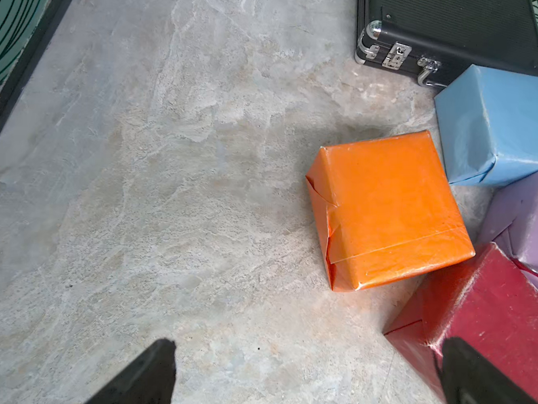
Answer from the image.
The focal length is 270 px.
how much do we shift the wrist sideways to center the fingers on the orange box at (x=386, y=211)
=> Roughly 76 mm right.
Question for the scene: gripper goes 270 mm ahead in its facing direction — is the orange box at (x=386, y=211) still beyond it? (Y/N)
=> N
